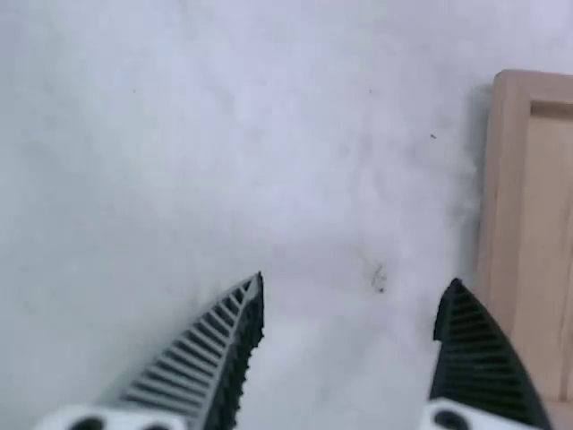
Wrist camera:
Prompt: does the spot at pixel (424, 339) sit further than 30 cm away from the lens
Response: No

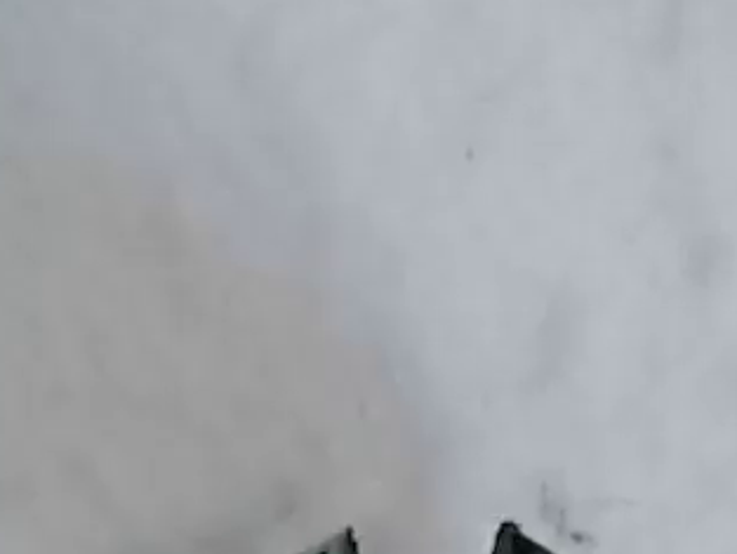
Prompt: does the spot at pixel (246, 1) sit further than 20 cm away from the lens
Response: No

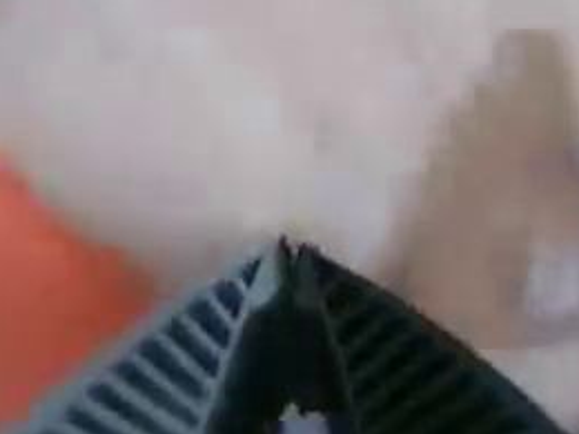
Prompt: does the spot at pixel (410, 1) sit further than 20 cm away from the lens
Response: No

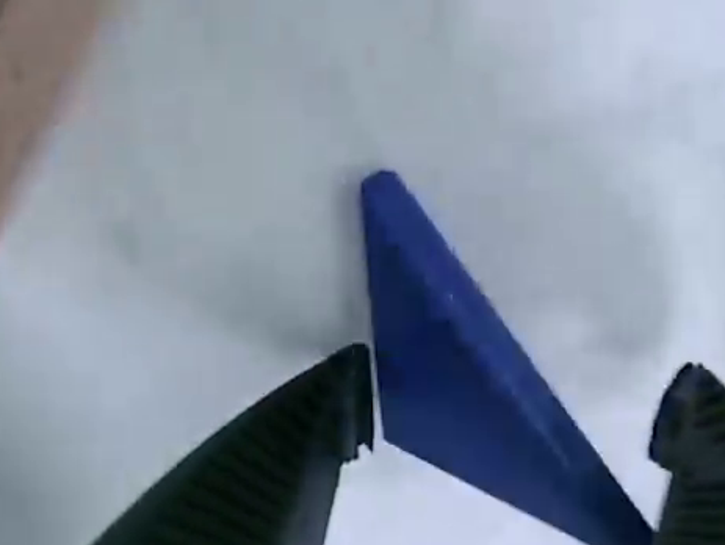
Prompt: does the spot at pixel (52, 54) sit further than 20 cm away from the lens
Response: No

